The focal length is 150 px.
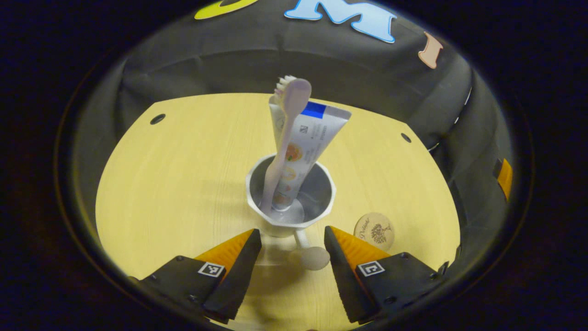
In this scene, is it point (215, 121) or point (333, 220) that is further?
point (215, 121)

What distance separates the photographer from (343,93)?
1.548 ft

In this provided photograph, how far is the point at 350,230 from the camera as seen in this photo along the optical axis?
23.2 cm

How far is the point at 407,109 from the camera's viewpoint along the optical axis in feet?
1.584

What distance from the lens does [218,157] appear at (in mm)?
269

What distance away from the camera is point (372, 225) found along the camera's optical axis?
23.9cm

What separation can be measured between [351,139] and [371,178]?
144mm

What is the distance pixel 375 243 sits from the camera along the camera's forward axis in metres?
0.215

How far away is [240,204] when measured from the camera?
0.224 m

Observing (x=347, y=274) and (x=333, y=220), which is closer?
(x=347, y=274)

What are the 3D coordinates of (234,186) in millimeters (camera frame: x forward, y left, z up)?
(241, 103, -32)

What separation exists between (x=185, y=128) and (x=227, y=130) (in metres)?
0.132

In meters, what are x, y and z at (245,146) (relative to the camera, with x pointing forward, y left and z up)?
(0.301, 0.105, 0.059)

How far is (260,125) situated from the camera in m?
0.352

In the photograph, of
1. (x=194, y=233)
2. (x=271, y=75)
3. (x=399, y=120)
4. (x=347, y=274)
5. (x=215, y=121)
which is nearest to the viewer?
(x=347, y=274)

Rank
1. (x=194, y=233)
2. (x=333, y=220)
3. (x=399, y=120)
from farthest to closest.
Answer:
(x=399, y=120), (x=333, y=220), (x=194, y=233)

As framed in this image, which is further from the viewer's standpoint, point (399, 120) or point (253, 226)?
point (399, 120)

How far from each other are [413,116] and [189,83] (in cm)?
104.7

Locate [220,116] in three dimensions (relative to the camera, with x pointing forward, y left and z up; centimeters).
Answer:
(35.2, 20.7, 17.3)

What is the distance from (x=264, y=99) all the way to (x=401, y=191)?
1.744 ft

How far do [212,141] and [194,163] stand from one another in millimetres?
75

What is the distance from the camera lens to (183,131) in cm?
29.7

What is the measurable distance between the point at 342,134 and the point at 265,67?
1.219 feet
